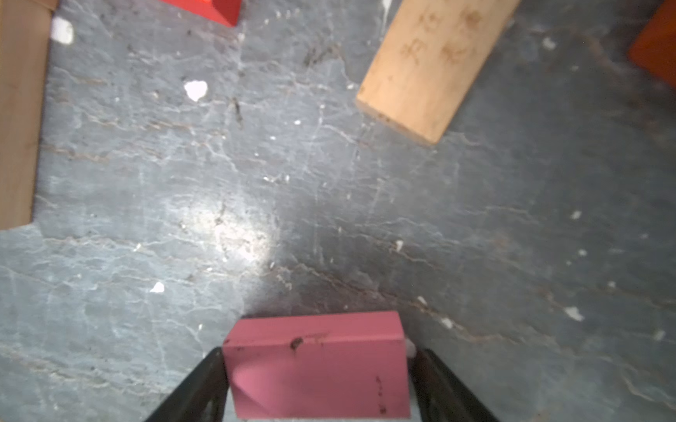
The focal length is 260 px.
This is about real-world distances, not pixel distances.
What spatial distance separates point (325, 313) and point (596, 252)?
9.2 cm

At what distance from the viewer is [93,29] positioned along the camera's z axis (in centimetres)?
8.3

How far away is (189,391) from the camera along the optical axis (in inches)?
2.72

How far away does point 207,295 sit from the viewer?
10.0cm

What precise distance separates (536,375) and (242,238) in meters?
0.117

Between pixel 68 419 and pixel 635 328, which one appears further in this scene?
pixel 68 419

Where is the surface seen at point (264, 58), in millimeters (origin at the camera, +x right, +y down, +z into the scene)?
(-24, -45, 82)

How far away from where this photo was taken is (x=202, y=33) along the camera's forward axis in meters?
0.081

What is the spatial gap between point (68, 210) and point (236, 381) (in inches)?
3.54

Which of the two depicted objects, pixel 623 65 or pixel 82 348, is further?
pixel 82 348

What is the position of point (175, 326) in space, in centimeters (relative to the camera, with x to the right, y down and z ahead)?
(-6.7, 4.4, 10.3)

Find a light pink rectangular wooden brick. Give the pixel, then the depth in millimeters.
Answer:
(317, 377), 82 millimeters

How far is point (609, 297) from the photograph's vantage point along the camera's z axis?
91mm

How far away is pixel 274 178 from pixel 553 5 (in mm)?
94

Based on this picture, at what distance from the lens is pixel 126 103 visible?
0.286 feet

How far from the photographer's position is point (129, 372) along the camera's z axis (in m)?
0.110

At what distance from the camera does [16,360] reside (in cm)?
11.3
